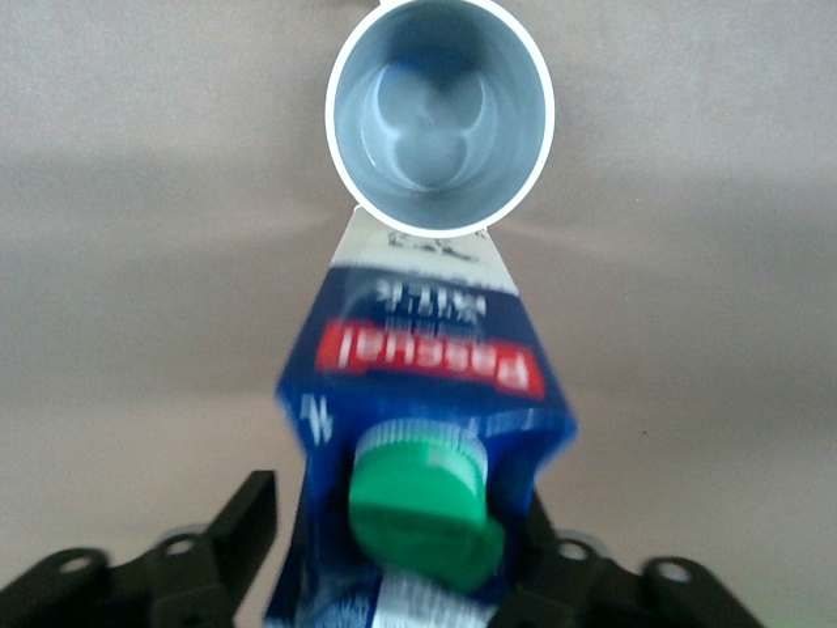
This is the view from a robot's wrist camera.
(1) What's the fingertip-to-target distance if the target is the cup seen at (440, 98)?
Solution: Approximately 20.3 cm
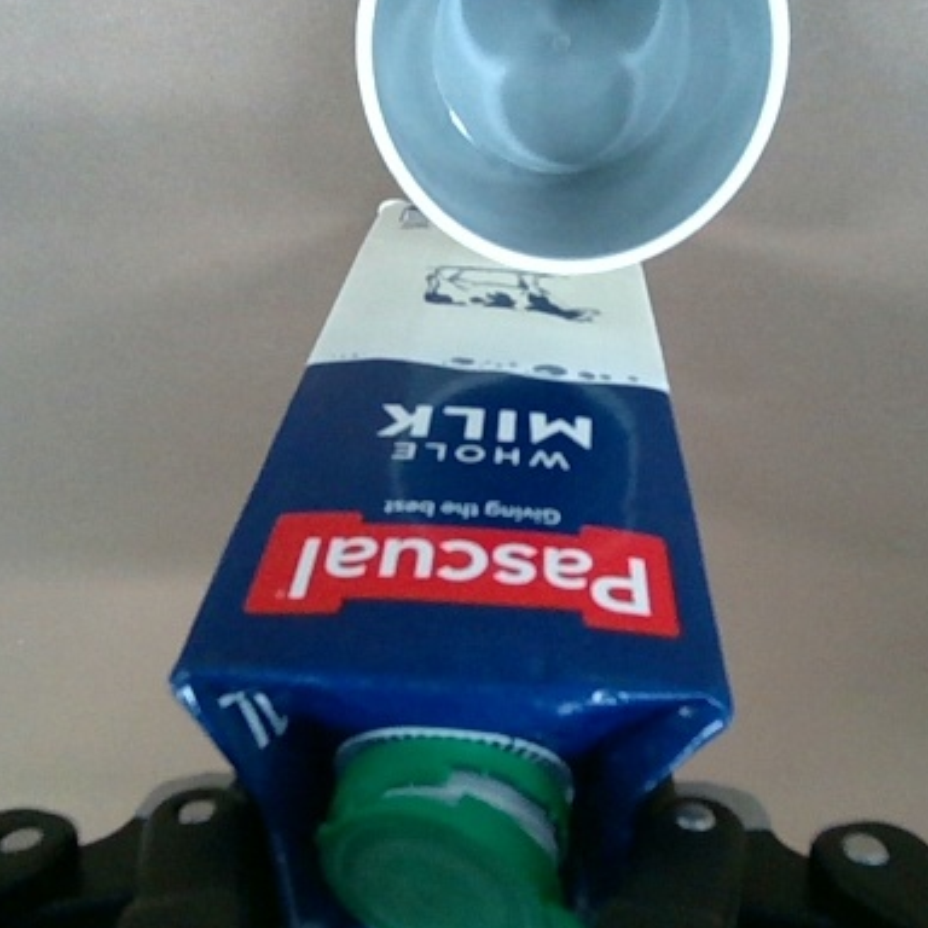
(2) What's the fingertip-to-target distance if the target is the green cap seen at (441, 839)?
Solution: Approximately 6.4 cm
